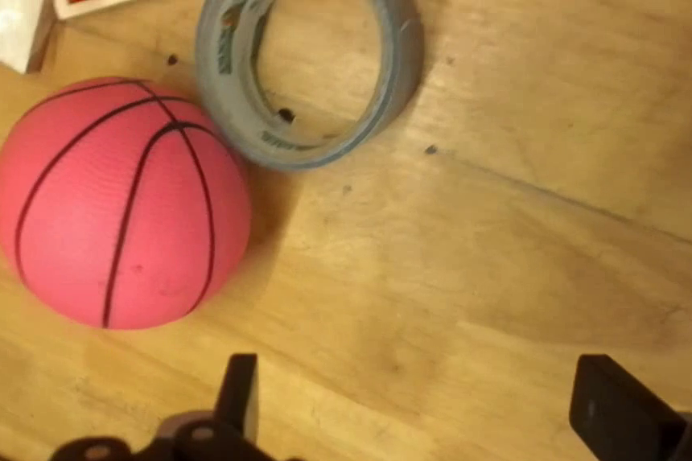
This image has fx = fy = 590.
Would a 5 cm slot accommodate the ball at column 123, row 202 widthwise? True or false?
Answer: False.
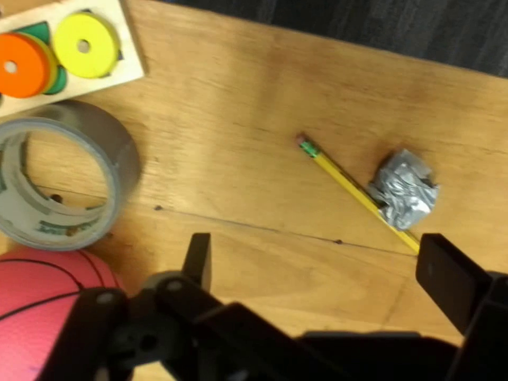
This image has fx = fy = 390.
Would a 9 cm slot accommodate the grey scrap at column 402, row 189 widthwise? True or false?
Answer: True.
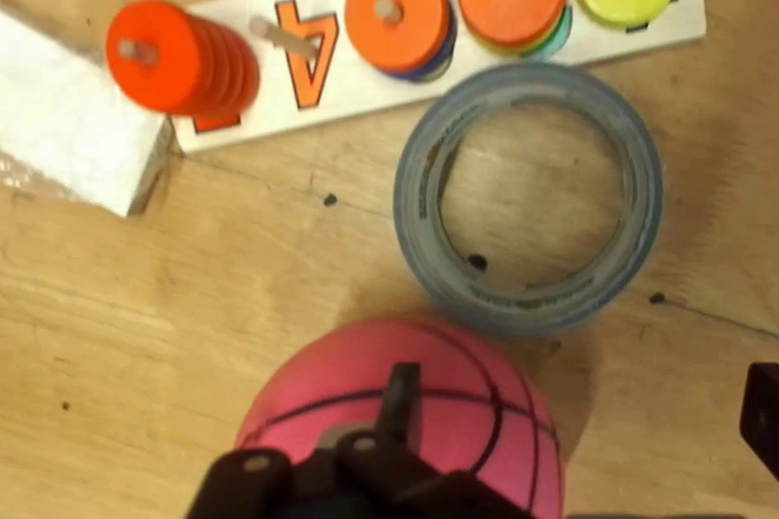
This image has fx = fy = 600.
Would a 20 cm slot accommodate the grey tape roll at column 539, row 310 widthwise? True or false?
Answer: True.
